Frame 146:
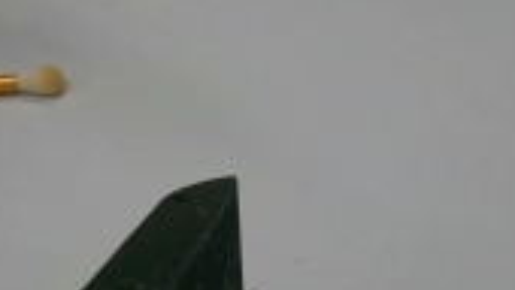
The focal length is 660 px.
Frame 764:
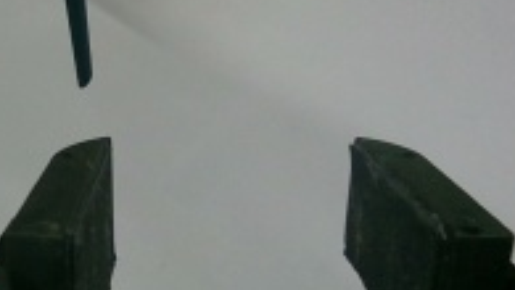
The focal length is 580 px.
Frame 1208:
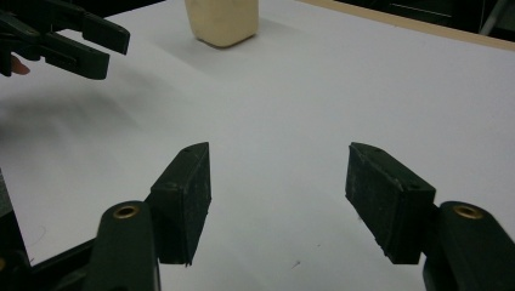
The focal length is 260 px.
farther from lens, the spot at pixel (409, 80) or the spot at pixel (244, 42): the spot at pixel (244, 42)
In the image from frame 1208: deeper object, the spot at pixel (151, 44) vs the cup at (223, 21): the spot at pixel (151, 44)
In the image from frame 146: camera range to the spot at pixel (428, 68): 29 cm
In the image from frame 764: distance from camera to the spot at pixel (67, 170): 9 cm
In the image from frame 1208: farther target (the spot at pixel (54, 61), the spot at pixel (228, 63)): the spot at pixel (228, 63)
